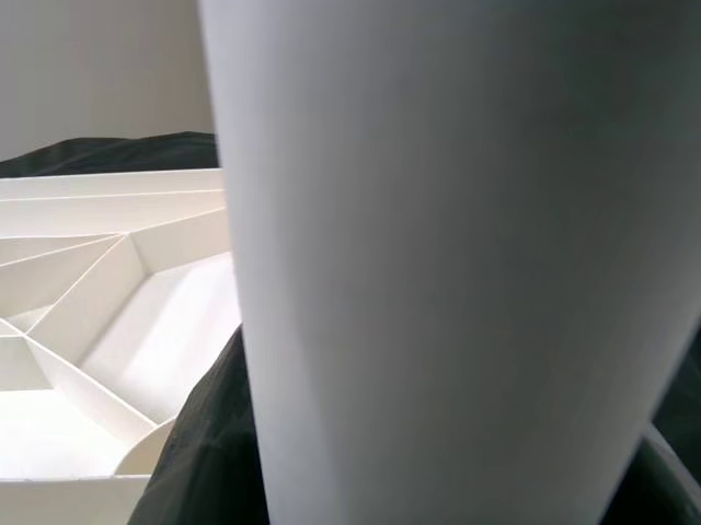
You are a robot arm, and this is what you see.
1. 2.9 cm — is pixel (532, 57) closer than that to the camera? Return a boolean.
false
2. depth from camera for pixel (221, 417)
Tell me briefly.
The camera is separated from pixel (221, 417) by 6.4 cm.
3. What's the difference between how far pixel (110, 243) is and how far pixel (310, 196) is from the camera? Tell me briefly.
Pixel (110, 243) is farther from the camera than pixel (310, 196) by 27.3 cm.
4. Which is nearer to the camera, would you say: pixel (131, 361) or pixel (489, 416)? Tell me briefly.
Between pixel (131, 361) and pixel (489, 416), the lens is nearest to pixel (489, 416).
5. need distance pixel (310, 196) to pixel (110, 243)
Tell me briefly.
The real-world distance between pixel (310, 196) and pixel (110, 243) is approximately 32.2 cm.
